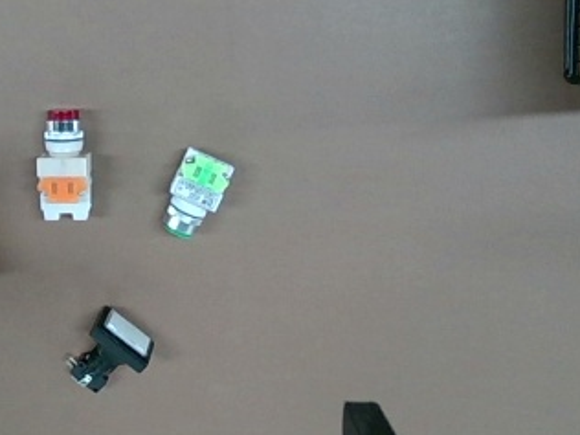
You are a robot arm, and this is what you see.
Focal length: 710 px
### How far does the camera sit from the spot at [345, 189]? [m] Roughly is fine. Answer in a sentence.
Relative to the camera, the spot at [345, 189] sits at a depth of 0.57 metres.

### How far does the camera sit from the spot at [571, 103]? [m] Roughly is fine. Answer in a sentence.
Relative to the camera, the spot at [571, 103] sits at a depth of 0.58 metres.

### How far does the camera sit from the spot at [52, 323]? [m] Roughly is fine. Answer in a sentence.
Relative to the camera, the spot at [52, 323] sits at a depth of 0.56 metres.

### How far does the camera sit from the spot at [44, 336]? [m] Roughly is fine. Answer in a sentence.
Relative to the camera, the spot at [44, 336] sits at a depth of 0.56 metres.

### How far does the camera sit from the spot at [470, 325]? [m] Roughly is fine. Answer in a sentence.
Relative to the camera, the spot at [470, 325] sits at a depth of 0.61 metres.

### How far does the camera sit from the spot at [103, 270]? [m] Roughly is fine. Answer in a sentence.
Relative to the camera, the spot at [103, 270] sits at a depth of 0.55 metres.

